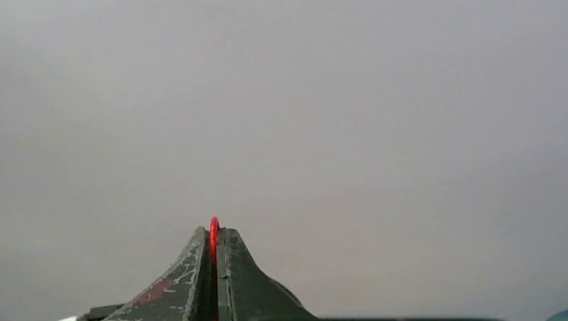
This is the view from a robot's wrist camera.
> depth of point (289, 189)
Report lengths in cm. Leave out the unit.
67.4
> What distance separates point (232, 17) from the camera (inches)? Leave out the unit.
22.8
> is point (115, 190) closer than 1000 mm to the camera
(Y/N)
Y
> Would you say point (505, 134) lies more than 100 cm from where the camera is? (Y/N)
N
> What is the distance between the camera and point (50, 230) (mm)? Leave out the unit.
631
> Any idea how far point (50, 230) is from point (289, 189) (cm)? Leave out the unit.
34.7
